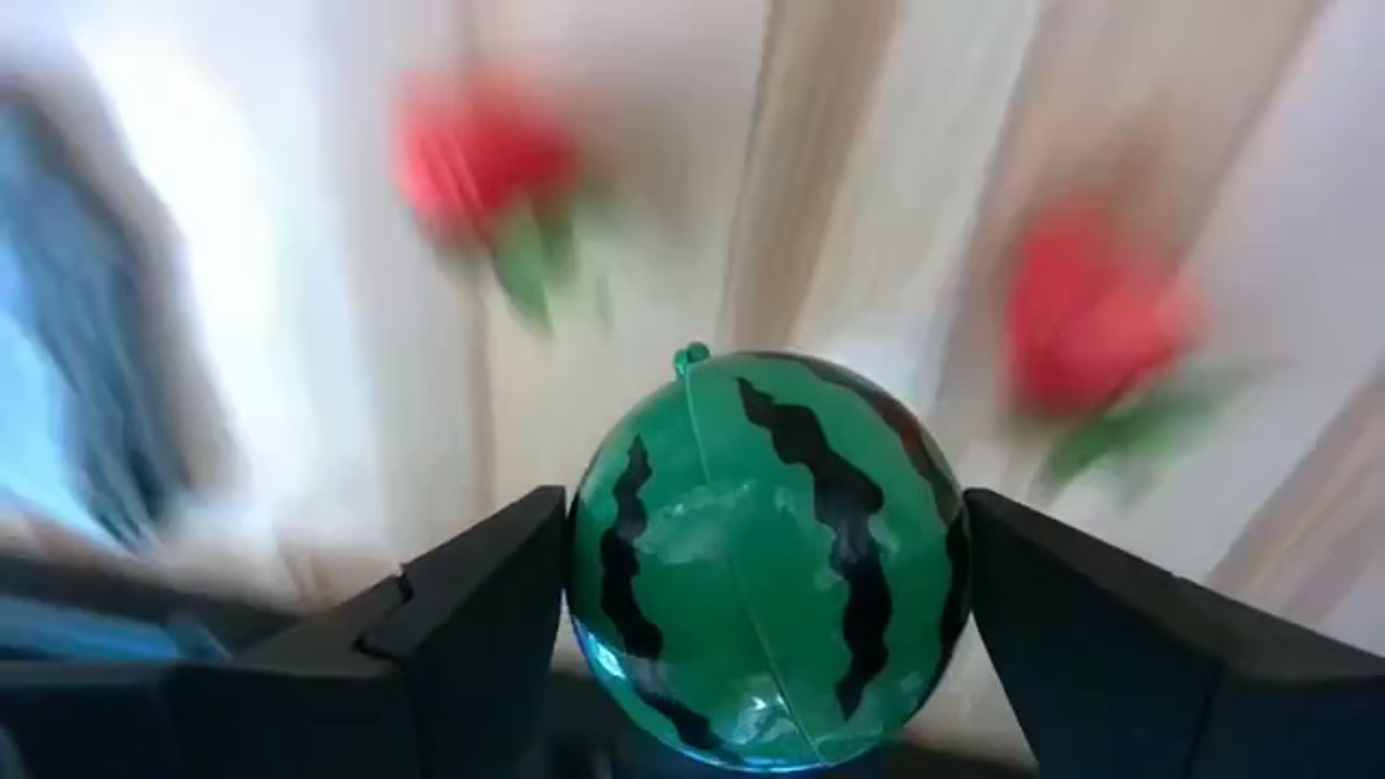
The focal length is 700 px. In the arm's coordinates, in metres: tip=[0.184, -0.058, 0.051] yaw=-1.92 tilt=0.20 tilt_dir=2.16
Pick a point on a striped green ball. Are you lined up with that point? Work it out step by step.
Striped green ball: at (762, 555)
Spot straight below the gripper: (763, 518)
Gap right in the picture ≈ 0.000 m
Gap up in the picture ≈ 0.014 m (as if seen from straight overhead; perspective puts the point's pixel below the landing spot)
Picture right, in the arm's axes = (cos(yaw), sin(yaw)) = (cos(-1.92), sin(-1.92)) = (-0.342, -0.940)
Picture up, in the arm's axes = (-sin(yaw), cos(yaw)) = (0.940, -0.342)
Move = gap right * picture right + gap up * picture up = 0.000 * (-0.342, -0.940) + 0.014 * (0.940, -0.342) = (0.013, -0.005) m
New position = tip + move = (0.184, -0.058) + (0.013, -0.005) = (0.197, -0.063) m
Length of the move = sqrt(0.013^2 + (-0.005)^2) = 0.014 m
Lined up (within 0.02 m)? 0.014 < 0.02, so yes
